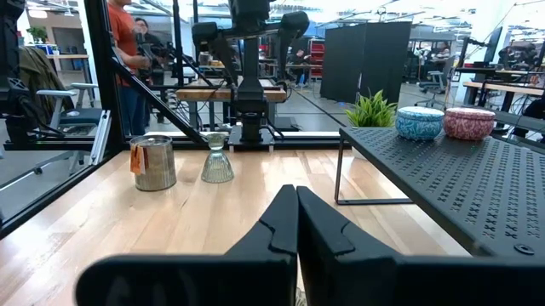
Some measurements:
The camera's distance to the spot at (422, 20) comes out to 4.12m.
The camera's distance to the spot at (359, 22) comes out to 4.22m.
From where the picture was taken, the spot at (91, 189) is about 0.53m away.
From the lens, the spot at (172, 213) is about 0.45m away.
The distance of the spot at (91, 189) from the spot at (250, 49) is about 0.45m.
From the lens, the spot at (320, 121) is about 3.37m away.
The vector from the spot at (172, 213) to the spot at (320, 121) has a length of 3.06m.
